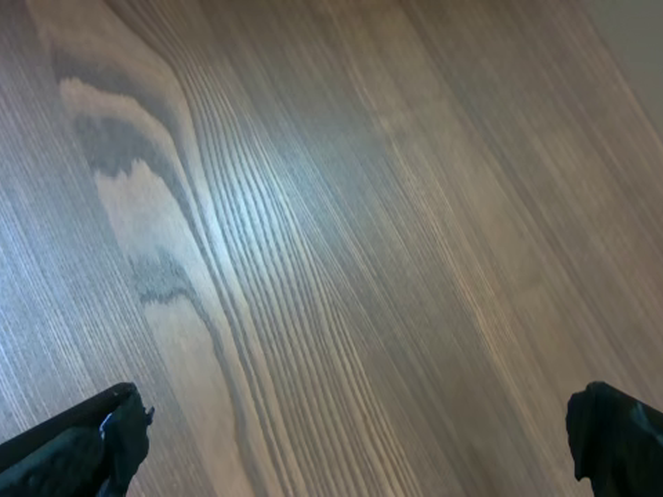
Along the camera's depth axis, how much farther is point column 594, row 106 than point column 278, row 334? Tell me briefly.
Around 164 mm deeper.

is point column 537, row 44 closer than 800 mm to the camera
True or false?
True.

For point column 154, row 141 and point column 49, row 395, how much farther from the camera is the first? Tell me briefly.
Roughly 75 mm farther from the camera.

